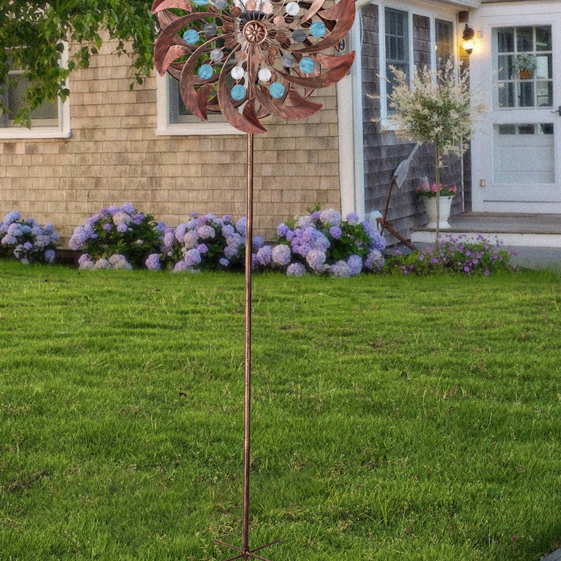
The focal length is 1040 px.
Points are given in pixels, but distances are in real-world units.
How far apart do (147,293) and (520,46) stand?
21.4 feet

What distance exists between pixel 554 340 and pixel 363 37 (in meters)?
4.93

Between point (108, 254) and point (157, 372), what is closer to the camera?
point (157, 372)

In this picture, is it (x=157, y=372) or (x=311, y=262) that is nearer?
(x=157, y=372)

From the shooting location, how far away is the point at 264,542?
380cm

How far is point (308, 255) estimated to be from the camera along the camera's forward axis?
34.3ft

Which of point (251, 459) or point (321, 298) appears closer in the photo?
point (251, 459)

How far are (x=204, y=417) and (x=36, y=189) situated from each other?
817 cm

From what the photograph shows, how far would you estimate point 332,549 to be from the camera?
371cm

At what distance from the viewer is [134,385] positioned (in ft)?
19.8

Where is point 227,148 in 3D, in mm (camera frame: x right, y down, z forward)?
(-591, -1488, 11621)

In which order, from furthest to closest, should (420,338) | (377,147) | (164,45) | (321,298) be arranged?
(377,147) > (321,298) > (420,338) > (164,45)

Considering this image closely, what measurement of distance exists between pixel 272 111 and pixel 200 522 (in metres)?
1.58

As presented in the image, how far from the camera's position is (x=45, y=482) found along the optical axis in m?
4.39

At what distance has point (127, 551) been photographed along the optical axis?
3.67m

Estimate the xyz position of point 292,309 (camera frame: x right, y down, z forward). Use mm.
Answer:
(98, 240, 8512)

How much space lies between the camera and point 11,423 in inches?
204

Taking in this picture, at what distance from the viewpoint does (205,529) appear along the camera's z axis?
3.90 meters

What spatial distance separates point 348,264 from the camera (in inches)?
414

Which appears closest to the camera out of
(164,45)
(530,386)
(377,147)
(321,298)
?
(164,45)

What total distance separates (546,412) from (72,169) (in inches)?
330

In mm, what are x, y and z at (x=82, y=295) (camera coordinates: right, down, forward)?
(-1787, 134, 9348)

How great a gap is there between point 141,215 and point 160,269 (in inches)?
29.4
